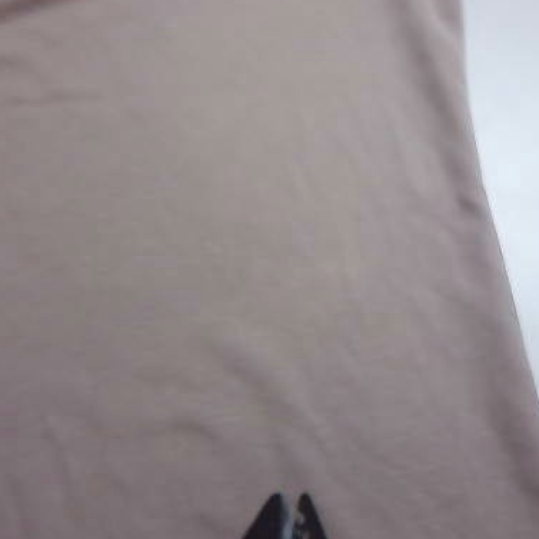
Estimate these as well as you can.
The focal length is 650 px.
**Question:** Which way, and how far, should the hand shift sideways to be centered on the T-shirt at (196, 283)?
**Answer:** 63 millimeters left

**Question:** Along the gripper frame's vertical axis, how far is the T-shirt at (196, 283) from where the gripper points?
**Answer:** 90 millimeters down

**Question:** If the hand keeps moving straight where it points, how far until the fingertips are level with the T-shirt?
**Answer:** Approximately 181 millimeters

